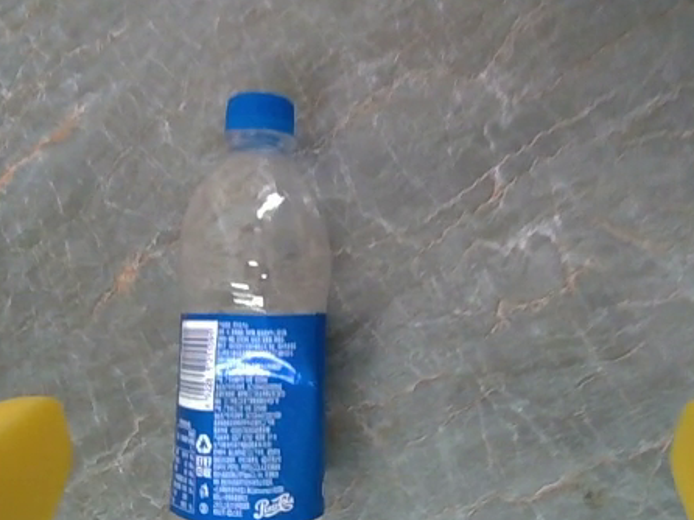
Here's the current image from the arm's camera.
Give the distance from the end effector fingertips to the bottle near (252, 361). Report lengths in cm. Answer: 14.1
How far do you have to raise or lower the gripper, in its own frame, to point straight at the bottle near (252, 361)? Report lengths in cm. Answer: 8.0 down
